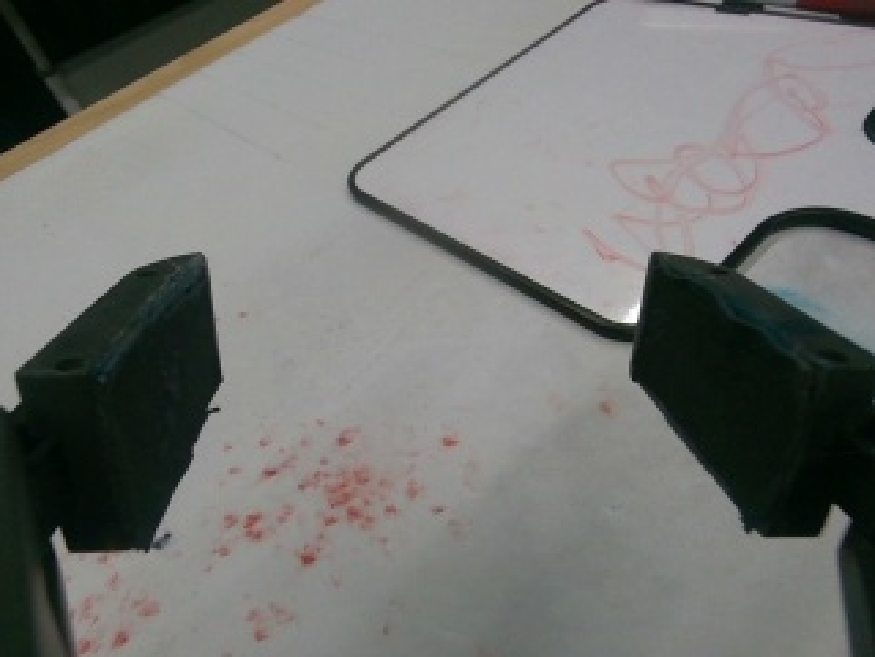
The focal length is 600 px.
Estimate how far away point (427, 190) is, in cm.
25.2
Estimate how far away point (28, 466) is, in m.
0.069
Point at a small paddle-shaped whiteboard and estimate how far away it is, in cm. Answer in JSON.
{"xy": [663, 124], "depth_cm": 24.4}
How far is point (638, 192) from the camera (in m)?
0.220
